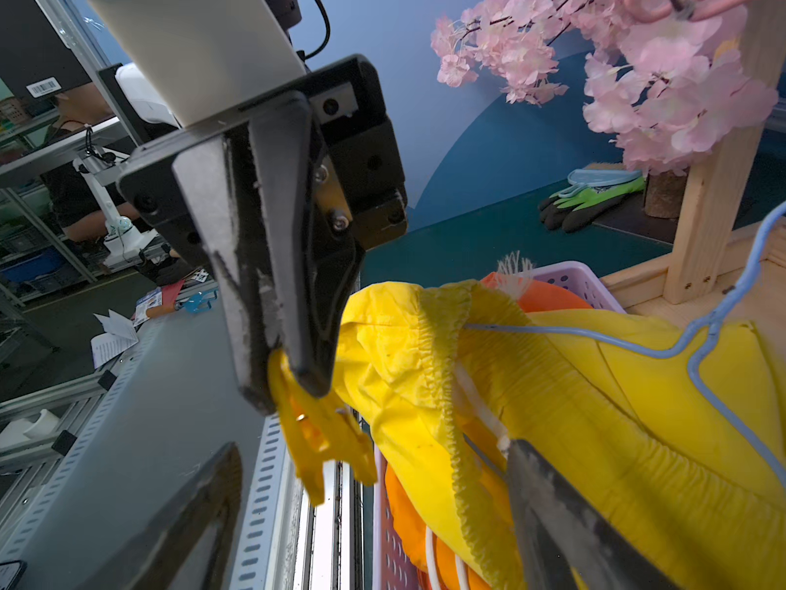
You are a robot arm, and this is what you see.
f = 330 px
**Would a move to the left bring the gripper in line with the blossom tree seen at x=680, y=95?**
No

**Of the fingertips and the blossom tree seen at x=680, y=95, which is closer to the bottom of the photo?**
The fingertips are nearer the bottom of the photo than the blossom tree seen at x=680, y=95.

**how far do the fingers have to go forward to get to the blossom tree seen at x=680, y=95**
Around 20.9 cm forward.

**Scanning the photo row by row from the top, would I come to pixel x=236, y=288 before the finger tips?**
Yes.

